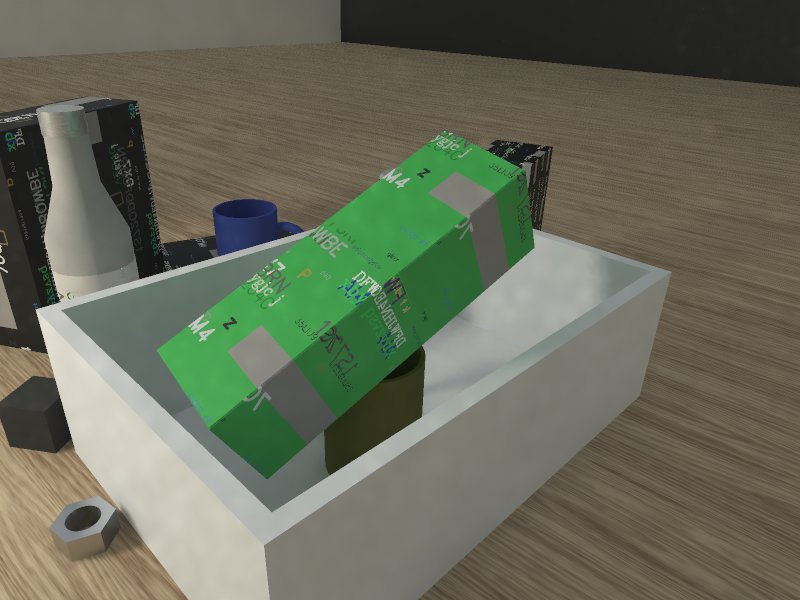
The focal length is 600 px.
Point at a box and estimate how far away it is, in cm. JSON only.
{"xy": [352, 300], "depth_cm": 31.8}
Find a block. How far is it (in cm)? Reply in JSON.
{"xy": [35, 416], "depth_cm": 42.9}
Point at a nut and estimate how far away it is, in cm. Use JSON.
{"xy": [80, 520], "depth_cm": 37.9}
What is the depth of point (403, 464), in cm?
28.2
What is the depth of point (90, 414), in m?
0.371
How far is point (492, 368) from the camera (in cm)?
55.5
